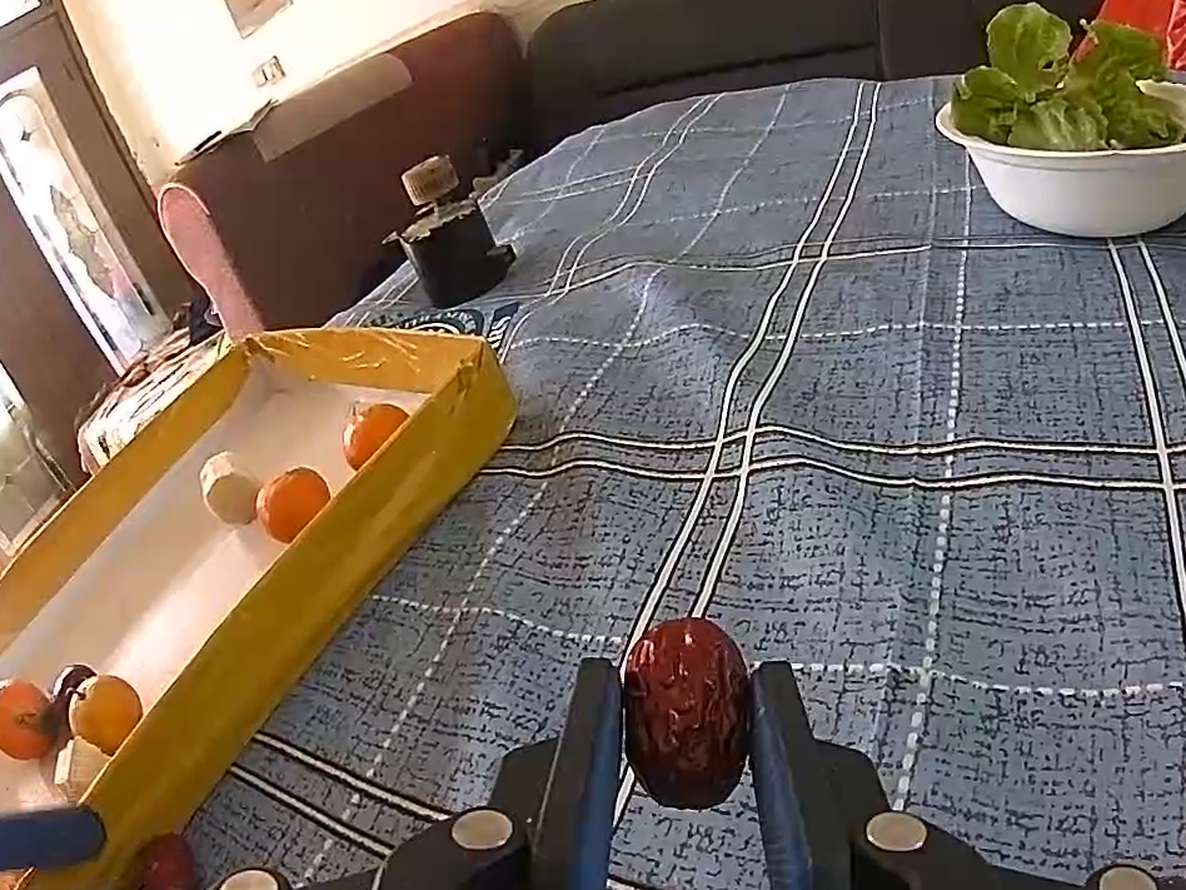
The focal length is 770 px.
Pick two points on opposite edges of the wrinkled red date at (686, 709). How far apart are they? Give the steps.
True span ≈ 3.2 cm
Edge pixels: (683, 617), (690, 810)
Apparent span = √((690 - 683)² + (810 - 617)²) = 193 px
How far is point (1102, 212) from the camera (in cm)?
28.7
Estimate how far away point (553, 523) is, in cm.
27.9
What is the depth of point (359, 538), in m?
0.271
